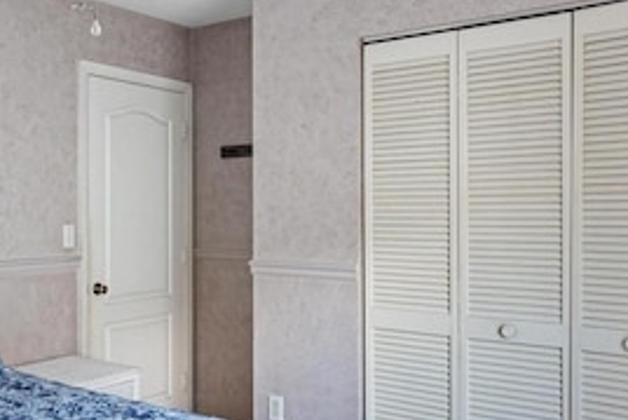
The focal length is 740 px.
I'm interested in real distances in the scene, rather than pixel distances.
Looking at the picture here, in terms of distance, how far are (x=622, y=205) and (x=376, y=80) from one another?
99cm

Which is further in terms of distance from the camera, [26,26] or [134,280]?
[134,280]

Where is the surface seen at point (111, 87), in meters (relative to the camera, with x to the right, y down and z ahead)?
(-1.05, -0.64, 3.75)

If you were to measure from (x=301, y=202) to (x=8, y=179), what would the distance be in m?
1.31

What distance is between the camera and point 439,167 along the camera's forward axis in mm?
2993

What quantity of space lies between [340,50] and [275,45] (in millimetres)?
313

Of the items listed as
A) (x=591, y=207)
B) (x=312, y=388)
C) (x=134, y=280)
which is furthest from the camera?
(x=134, y=280)

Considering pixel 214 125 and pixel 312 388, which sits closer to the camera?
pixel 312 388

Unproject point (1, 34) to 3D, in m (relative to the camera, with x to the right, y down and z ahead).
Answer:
(-1.39, -0.79, 3.14)

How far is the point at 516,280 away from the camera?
9.38 ft

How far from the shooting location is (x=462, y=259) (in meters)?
2.95

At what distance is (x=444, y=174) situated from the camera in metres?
2.98

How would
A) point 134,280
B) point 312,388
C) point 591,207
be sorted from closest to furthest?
point 591,207
point 312,388
point 134,280

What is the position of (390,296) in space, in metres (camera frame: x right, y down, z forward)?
(0.28, 0.35, 3.09)

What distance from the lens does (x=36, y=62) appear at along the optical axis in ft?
10.9

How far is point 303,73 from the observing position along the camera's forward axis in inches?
128

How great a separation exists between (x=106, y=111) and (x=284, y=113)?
3.38ft

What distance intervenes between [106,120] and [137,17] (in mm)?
622

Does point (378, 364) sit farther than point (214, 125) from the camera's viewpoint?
No

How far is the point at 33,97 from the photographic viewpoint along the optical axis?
10.8ft

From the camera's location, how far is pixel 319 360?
3.22m

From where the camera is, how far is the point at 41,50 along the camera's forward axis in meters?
3.35

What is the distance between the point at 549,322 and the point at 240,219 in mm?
1867
